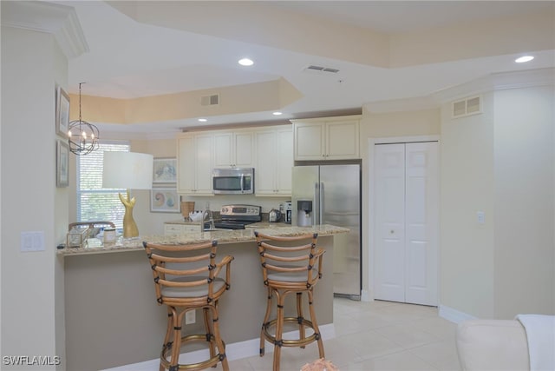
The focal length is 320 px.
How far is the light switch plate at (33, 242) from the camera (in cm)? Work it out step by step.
Endpoints: (20, 241), (44, 241)
True size ≈ 14.0 cm
Apparent size = 44 − 20 = 24 px
Depth = focal length × true size ÷ apparent size = 320 × 14.0 ÷ 24 = 186.7 cm
